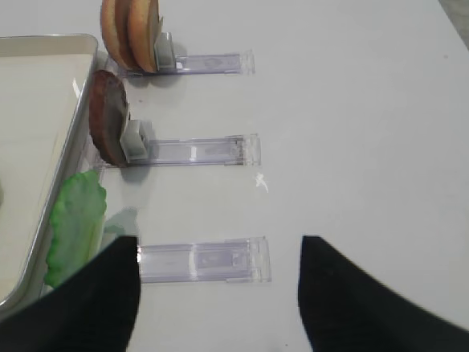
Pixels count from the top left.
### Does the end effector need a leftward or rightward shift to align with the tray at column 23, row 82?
left

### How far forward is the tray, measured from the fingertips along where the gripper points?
about 32.0 centimetres

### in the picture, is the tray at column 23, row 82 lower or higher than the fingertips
higher

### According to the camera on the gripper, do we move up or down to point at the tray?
up

